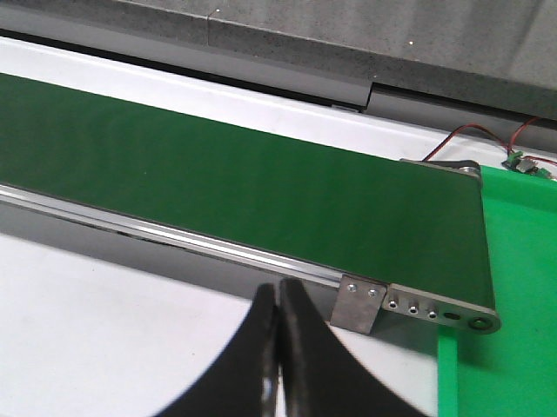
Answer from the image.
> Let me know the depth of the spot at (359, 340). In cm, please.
Depth: 35.4 cm.
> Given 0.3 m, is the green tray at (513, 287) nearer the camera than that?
no
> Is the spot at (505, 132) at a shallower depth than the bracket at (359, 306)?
no
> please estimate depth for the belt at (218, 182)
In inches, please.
The camera is 14.6 in from the belt at (218, 182).
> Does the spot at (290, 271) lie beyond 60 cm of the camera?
no
